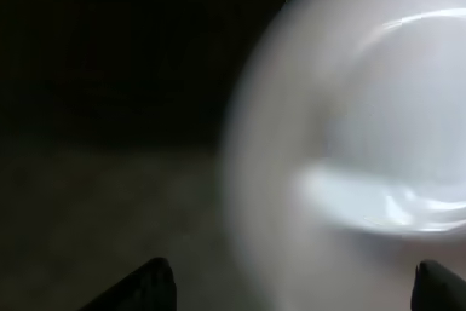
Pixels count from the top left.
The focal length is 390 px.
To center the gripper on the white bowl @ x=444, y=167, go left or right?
right
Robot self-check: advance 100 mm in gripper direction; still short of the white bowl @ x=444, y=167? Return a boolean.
False
